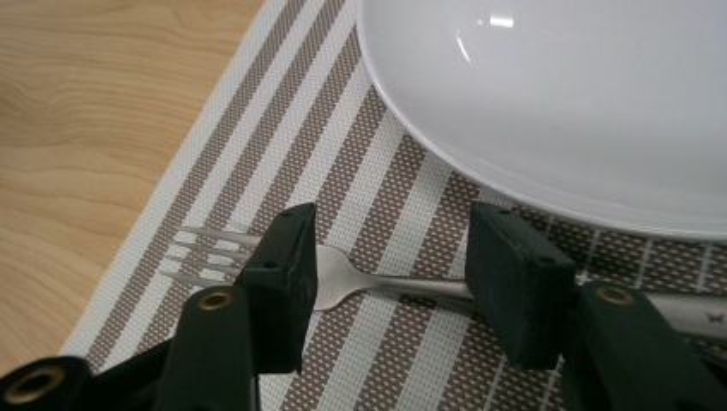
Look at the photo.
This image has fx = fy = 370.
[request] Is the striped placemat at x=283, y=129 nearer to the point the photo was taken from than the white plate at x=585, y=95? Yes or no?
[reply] no
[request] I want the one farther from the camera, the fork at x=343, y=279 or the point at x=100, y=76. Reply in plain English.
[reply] Depth comparison of the fork at x=343, y=279 and the point at x=100, y=76: the farther is the point at x=100, y=76.
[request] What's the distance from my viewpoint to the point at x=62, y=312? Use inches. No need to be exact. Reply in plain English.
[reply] The camera sees the point at x=62, y=312 at a depth of 7 inches.
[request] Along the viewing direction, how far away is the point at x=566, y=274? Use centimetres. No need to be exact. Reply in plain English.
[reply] The distance from the camera to the point at x=566, y=274 is 7 centimetres.
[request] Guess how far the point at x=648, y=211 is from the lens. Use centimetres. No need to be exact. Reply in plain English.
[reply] The point at x=648, y=211 appears at a camera distance of 9 centimetres.
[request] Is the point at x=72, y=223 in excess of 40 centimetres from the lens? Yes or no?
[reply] no
